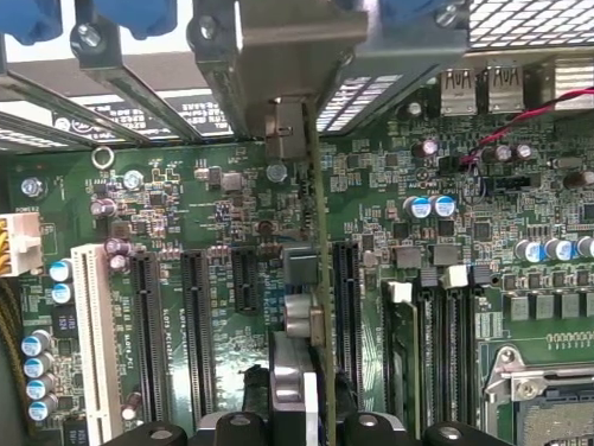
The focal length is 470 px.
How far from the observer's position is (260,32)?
80 millimetres

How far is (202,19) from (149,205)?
0.120 meters

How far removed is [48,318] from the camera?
0.610ft

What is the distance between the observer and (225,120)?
15.0 centimetres

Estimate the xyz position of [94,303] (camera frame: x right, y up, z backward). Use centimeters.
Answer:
(-7.9, -3.1, -17.6)

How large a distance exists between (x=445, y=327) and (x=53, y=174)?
172 mm

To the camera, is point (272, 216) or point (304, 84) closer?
point (304, 84)

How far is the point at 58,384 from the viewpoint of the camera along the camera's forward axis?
18.7cm

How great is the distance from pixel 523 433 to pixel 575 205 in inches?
3.87

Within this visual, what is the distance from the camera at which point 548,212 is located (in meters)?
0.198

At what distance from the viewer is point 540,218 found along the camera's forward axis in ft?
0.649

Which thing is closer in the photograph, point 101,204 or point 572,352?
point 101,204

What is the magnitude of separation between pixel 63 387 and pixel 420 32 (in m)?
0.189

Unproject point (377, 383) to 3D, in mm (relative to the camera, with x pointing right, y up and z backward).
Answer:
(34, -67, -196)

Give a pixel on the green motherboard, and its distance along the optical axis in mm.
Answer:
(185, 220), 189 mm

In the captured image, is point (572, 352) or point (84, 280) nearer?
point (84, 280)

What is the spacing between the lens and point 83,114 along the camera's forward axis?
0.401 feet

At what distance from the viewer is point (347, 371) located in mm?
191

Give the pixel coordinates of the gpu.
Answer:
(295, 392)
